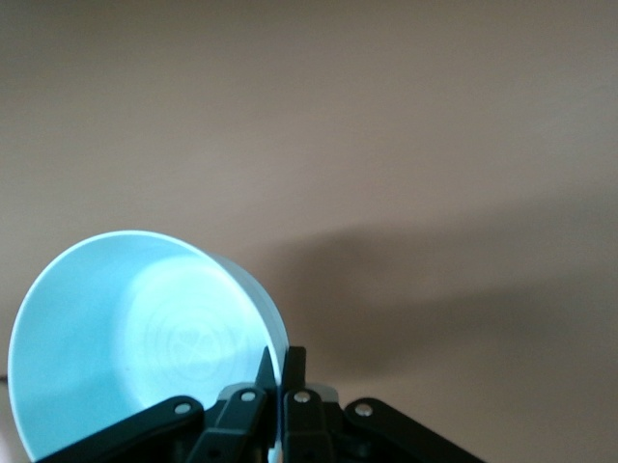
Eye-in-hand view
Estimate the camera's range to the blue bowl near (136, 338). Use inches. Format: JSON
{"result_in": 7.2}
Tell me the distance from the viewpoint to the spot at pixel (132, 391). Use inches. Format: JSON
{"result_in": 7.1}
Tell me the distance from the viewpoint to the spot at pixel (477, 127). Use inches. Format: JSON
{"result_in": 11.2}
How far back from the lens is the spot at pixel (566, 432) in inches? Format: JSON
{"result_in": 11.4}
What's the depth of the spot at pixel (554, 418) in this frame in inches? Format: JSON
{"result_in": 11.5}
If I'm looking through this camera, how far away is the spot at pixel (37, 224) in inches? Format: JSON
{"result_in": 13.1}
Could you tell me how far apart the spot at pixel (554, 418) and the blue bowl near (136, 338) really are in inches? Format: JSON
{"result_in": 12.3}
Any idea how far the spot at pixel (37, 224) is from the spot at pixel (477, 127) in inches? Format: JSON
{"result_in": 15.1}
